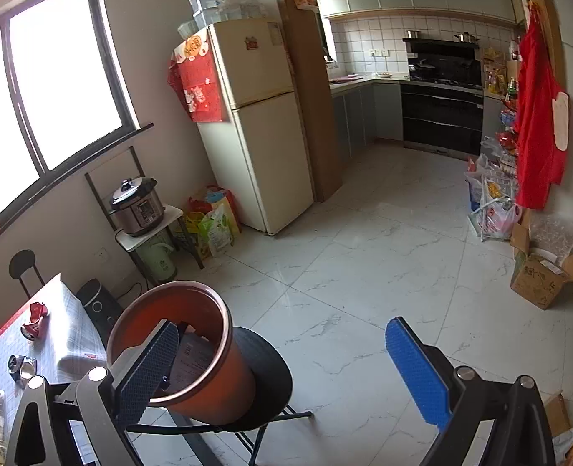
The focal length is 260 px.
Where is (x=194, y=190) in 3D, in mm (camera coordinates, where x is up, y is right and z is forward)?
(321, -683, 1813)

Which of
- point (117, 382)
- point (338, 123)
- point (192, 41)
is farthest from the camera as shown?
point (338, 123)

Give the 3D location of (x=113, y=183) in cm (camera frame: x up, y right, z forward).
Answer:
(32.6, -108.0, 132.7)

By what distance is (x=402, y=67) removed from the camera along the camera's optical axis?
2430mm

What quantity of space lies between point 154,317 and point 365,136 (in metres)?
2.771

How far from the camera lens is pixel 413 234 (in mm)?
1481

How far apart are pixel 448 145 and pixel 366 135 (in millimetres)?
943

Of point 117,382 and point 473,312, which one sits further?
point 473,312

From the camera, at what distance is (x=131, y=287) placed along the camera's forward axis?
1.558 metres

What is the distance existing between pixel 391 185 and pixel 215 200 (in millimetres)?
1386

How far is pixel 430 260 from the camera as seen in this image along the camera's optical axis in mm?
1285

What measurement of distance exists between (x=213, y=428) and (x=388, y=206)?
5.618ft

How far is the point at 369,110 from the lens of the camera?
8.330 feet

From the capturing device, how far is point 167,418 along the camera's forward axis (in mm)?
811

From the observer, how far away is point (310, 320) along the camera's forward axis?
3.789 feet

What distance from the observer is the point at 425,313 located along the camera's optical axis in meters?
1.036

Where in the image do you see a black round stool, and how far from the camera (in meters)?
(266,376), 0.559 meters

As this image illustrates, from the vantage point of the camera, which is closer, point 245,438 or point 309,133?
point 245,438
